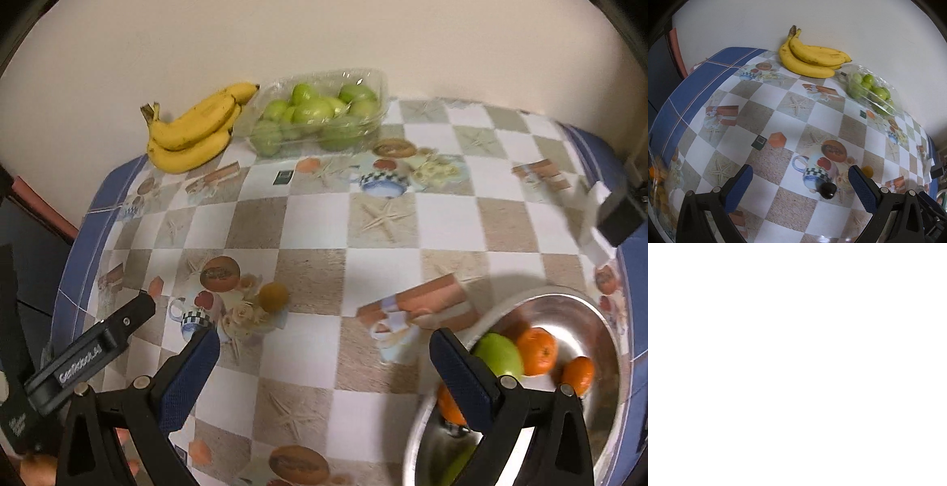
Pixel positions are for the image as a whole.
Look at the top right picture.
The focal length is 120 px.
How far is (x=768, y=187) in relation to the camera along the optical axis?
16.0 centimetres

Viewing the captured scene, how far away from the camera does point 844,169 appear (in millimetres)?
190

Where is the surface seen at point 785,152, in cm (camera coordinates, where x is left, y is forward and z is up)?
(2.3, 18.9, -3.5)

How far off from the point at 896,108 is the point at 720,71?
0.550 metres

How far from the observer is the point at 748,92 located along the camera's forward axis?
23.6cm

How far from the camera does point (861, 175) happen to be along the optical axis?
0.279 feet

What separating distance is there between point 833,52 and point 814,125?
0.237 meters

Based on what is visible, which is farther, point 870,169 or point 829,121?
point 829,121

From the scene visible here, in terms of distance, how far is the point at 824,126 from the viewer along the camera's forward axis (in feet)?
0.730

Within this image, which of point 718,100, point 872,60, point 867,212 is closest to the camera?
point 867,212

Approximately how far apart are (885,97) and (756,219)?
40.6 centimetres

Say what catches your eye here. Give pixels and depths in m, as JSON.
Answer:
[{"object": "small yellow-orange fruit", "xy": [867, 171], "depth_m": 0.173}, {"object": "small dark fruit", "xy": [827, 190], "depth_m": 0.152}]

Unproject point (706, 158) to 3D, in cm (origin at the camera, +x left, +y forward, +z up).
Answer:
(17.4, 15.8, -4.9)

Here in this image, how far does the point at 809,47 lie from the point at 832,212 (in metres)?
0.387

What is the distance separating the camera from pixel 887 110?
24.6 cm

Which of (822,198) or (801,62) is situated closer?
(822,198)

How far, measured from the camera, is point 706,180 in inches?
5.49

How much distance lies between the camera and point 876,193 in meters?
0.060
